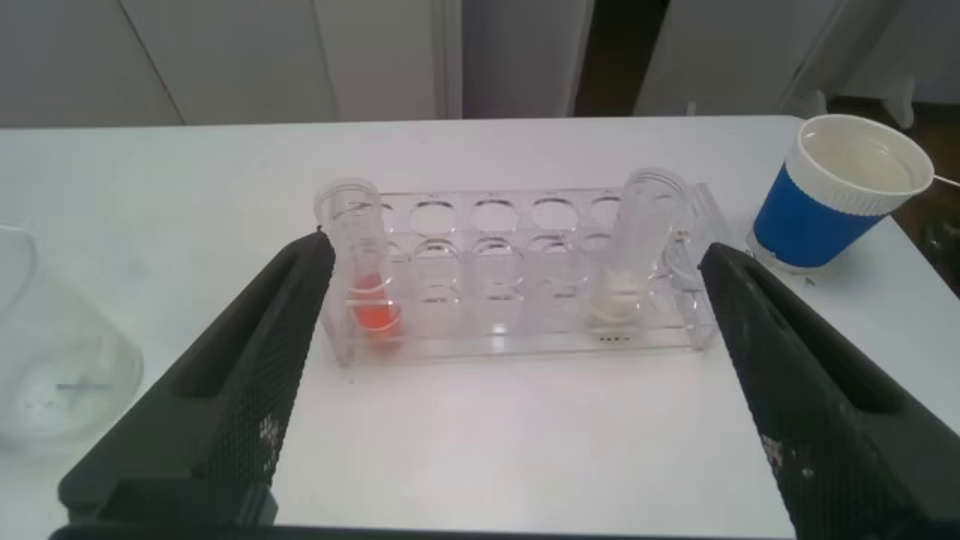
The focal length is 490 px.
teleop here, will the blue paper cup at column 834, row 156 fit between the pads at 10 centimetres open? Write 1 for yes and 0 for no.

1

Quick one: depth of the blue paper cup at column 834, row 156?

31.8 centimetres

